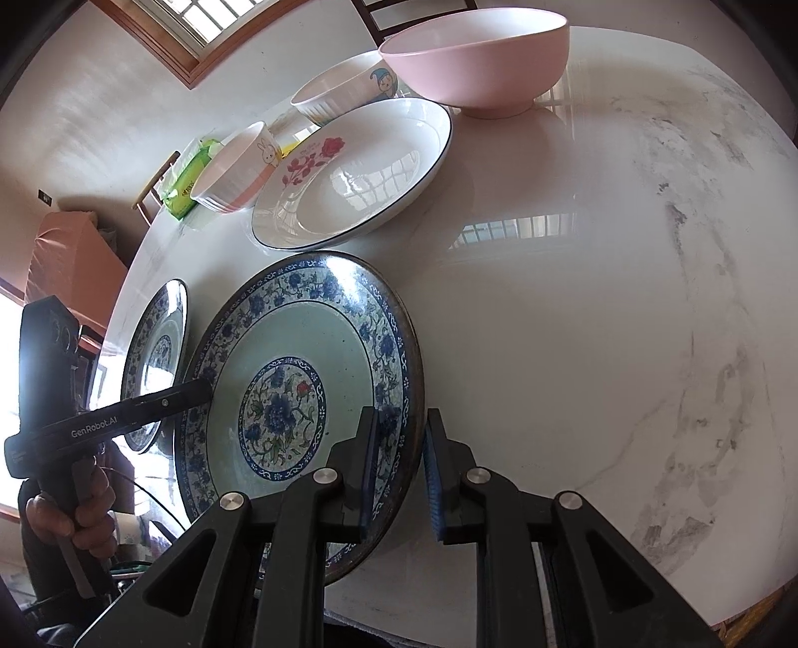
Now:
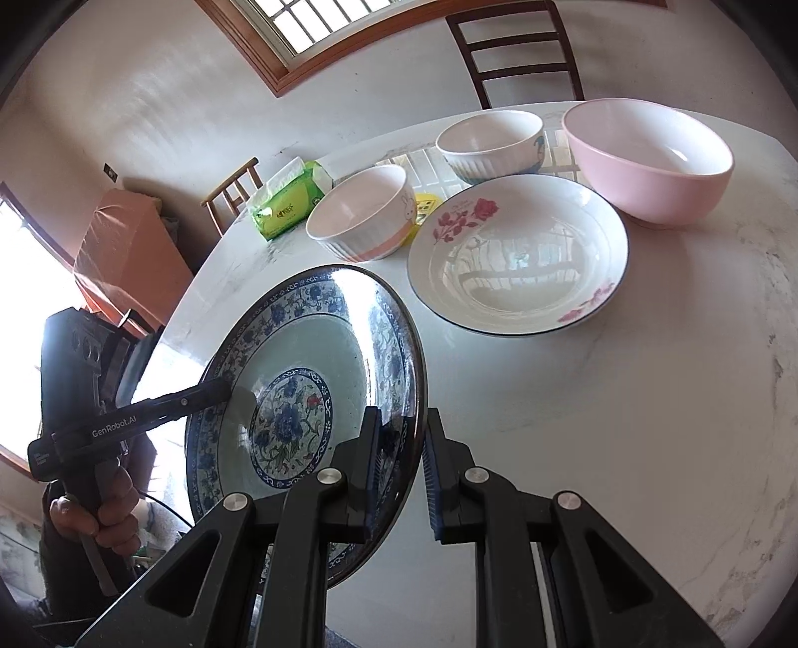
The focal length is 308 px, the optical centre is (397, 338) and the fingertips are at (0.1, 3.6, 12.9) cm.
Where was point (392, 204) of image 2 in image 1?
[249, 152]
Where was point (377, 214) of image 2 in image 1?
[235, 163]
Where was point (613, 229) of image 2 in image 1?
[440, 125]
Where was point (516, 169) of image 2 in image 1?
[361, 102]
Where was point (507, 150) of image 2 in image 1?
[345, 87]
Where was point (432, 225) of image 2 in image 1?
[282, 172]
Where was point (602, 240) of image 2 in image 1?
[436, 141]
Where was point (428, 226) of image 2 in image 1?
[278, 174]
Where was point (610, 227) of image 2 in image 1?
[438, 125]
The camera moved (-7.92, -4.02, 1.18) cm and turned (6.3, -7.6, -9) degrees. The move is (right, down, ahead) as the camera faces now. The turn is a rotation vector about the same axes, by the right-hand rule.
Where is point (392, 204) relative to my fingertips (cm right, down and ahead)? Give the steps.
In image 1: (249, 152)
Lens distortion: too large to triangulate
Depth: about 24.6 cm
Right of the camera: about -0.4 cm
Down from the camera: about -11.5 cm
Offset = (right, down, depth) - fingertips = (-0.4, -11.5, 24.6) - (0.1, 3.6, 12.9) = (-0.5, -15.1, 11.7) cm
Would closing now pinch that exact spot? no
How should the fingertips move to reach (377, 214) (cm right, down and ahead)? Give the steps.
In image 1: (235, 163)
Lens distortion: too large to triangulate
Depth: about 24.2 cm
Right of the camera: about -1.7 cm
Down from the camera: about -10.4 cm
Offset = (right, down, depth) - fingertips = (-1.7, -10.4, 24.2) - (0.1, 3.6, 12.9) = (-1.8, -14.0, 11.3) cm
Would closing now pinch that exact spot? no
